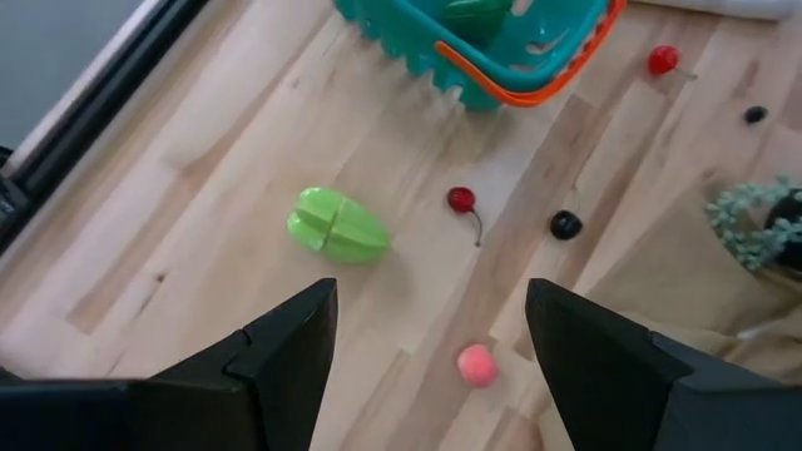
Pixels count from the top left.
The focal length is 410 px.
Operator: For the gripper to avoid the pink ball at pixel (x=478, y=365), is the correct image-space direction down or up?
A. up
B. down
Robot: A
Operator: In which horizontal direction in the image should the gripper be moved to increase its clearance from the pink ball at pixel (x=478, y=365)?
A. right
B. left
Robot: B
Operator: Hey, is the dark ball at pixel (x=567, y=224) more than 50cm away from the gripper's fingertips if you measure in a straight line?
A. Yes
B. No
Robot: B
Operator: Quick check: is the red cherry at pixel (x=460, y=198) left or right of the hand in the frame?
A. left
B. right
Robot: B
